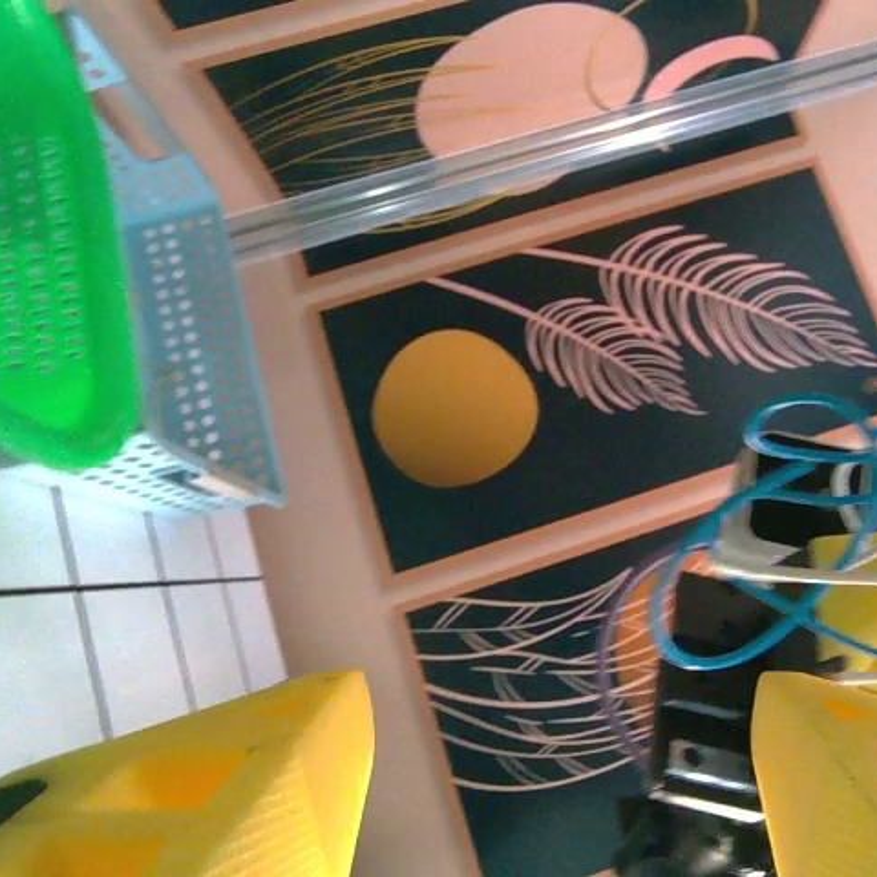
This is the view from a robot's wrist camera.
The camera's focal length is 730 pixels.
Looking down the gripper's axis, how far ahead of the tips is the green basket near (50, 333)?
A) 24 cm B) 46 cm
A) 24 cm

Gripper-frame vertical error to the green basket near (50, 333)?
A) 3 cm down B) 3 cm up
A) 3 cm down

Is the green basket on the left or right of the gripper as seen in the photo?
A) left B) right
A) left

